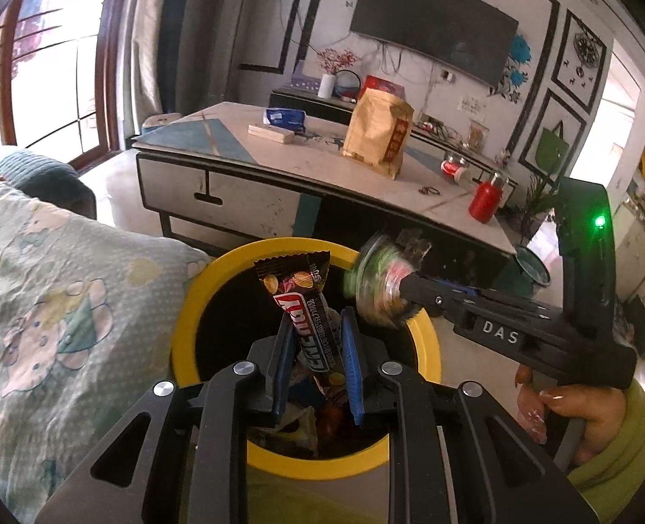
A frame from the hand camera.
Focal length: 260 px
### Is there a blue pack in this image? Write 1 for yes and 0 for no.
1

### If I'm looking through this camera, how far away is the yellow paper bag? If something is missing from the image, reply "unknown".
The camera is 704 millimetres from the yellow paper bag.

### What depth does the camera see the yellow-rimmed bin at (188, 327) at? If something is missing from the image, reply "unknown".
I'd say 216 millimetres.

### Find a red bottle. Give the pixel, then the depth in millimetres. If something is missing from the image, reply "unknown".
(486, 200), 709 millimetres

